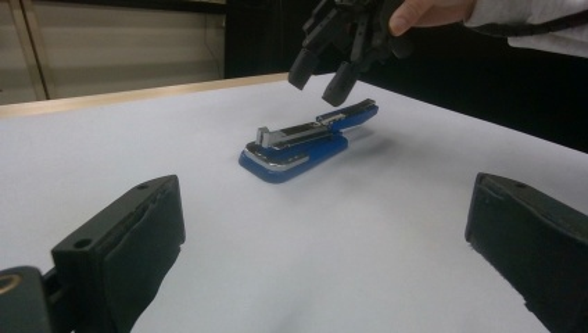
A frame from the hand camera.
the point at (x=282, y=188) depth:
27.2 cm
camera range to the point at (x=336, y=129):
34.9 cm
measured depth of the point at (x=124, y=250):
6.3 cm
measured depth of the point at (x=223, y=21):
179.2 cm
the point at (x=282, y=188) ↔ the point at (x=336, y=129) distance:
11.6 cm
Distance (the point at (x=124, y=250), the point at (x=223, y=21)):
197.9 cm
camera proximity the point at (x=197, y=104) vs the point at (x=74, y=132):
the point at (x=74, y=132)
